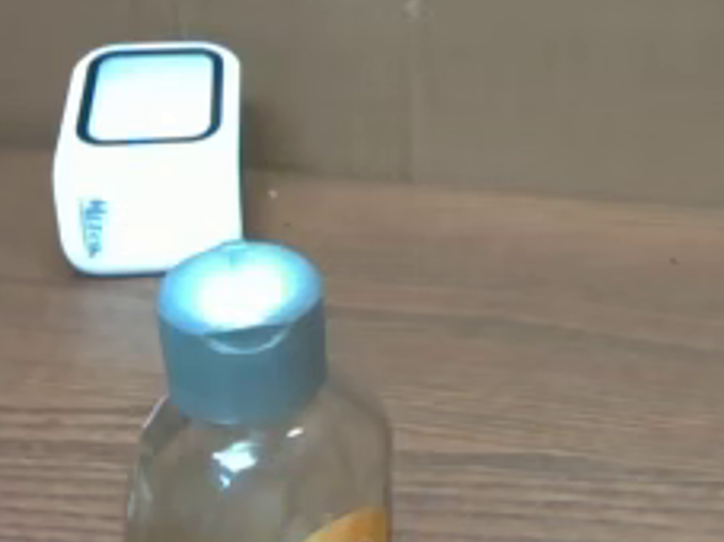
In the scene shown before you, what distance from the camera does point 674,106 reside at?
1.911ft

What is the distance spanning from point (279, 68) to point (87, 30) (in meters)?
0.13

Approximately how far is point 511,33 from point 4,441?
0.34m

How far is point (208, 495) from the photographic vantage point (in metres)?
0.21

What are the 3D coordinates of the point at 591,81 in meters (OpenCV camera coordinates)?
(0.135, -0.111, 0.592)

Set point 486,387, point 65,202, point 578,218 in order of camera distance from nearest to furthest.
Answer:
point 486,387 < point 65,202 < point 578,218

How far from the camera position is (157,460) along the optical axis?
8.38 inches

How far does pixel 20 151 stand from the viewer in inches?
28.41

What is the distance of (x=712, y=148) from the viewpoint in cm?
58.6

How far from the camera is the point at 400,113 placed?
0.64 metres

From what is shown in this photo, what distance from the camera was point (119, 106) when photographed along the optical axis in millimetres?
565

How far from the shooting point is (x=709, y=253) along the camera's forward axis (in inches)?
21.61

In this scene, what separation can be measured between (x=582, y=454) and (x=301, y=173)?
1.070 feet

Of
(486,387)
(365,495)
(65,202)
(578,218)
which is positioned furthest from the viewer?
(578,218)

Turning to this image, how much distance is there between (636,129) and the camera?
0.60 m

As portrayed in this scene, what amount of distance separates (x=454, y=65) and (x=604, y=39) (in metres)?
0.09

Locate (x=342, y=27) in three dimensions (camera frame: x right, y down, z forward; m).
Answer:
(-0.009, -0.147, 0.626)

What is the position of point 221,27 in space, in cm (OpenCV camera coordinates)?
(-8.3, -15.0, 65.1)

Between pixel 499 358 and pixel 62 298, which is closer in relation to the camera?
pixel 499 358

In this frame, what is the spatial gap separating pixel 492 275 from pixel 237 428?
0.35 m

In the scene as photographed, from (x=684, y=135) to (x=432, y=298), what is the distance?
192 millimetres

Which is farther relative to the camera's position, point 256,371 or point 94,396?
point 94,396
